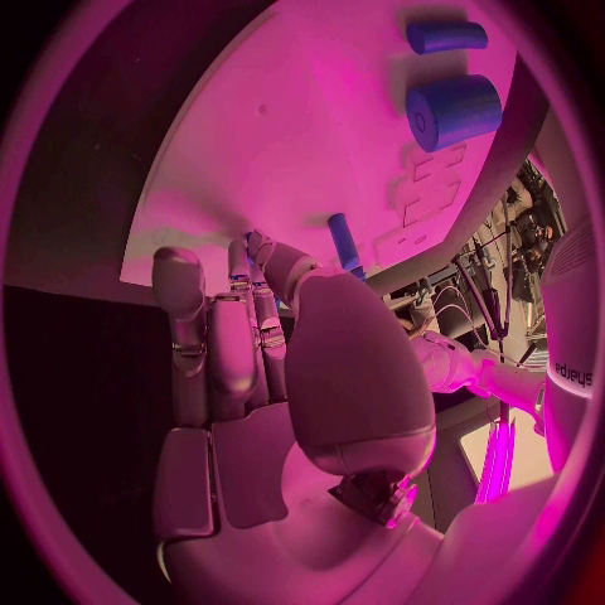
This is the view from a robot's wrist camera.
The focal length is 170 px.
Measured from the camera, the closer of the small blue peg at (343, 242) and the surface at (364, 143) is the surface at (364, 143).
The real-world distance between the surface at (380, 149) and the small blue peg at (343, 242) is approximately 6.7 cm.
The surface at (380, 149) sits 9.9 cm from the camera.
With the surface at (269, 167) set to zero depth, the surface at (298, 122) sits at -2.2 cm.
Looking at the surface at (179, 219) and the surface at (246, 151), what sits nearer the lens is the surface at (246, 151).
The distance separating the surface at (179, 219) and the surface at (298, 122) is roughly 10.3 cm.
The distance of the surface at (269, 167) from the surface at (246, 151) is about 1.8 cm.
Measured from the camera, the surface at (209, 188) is 9.8 cm away.
